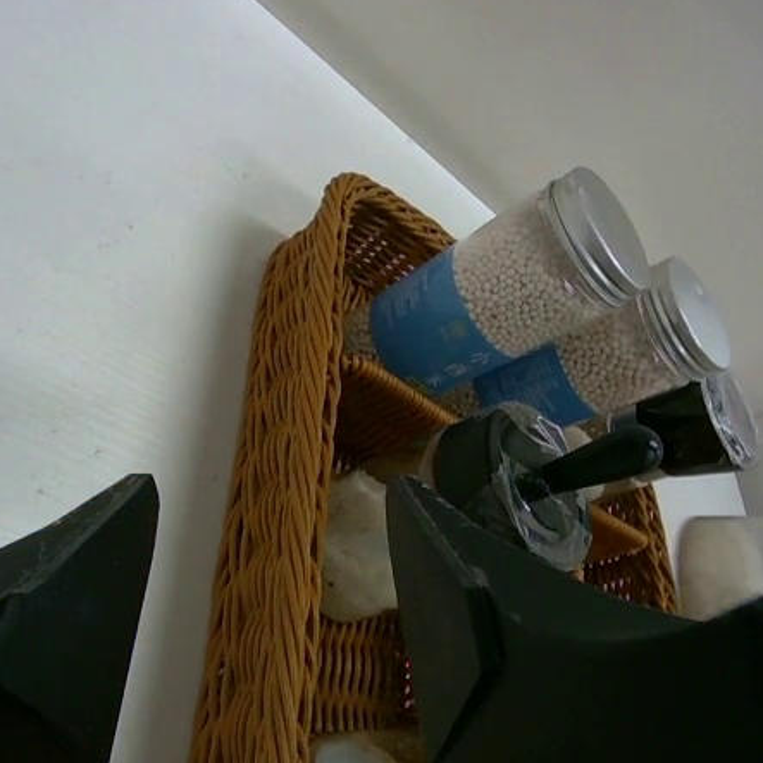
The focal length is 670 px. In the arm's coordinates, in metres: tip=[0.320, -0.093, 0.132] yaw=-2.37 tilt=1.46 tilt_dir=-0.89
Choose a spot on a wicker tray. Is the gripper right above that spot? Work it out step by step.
Wicker tray: at (290, 676)
Going straight down, the gripper lands at: (48, 601)
Gap right in the image ≈ 0.056 m
Gap up in the image ≈ -0.025 m
Image right, in the arm's axes = (cos(yaw), sin(yaw)) = (cos(-2.37), sin(-2.37)) = (-0.717, -0.697)
Image up, in the arm's axes = (-sin(yaw), cos(yaw)) = (0.697, -0.717)
Move = gap right × image right + gap up × image up = 0.056 × (-0.717, -0.697) + (-0.025) × (0.697, -0.717) = (-0.058, -0.021) m
Target = tip + move = (0.320, -0.093) + (-0.058, -0.021) = (0.262, -0.114) m
Length of the move = √((-0.058)² + (-0.021)²) = 0.062 m
Lined up (within 0.02 m)? 0.062 ≥ 0.02, so no
